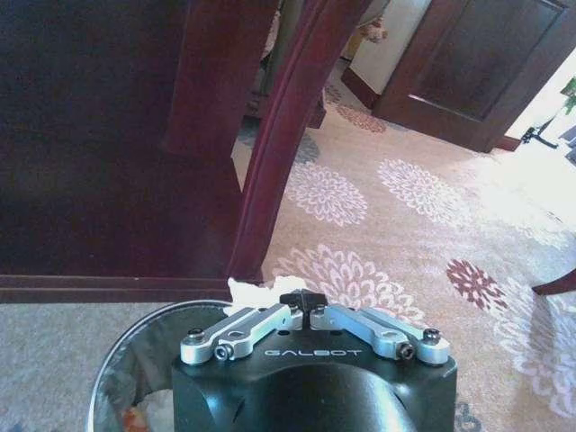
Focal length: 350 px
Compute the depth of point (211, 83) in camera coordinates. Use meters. Looks like 0.82 meters.
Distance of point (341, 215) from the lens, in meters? Close to 1.12 meters.
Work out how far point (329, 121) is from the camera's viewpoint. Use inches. It's roughly 66 inches from the lens.
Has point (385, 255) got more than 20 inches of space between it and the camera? yes
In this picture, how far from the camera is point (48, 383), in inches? Approximately 20 inches.
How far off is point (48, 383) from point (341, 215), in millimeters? 840 millimeters
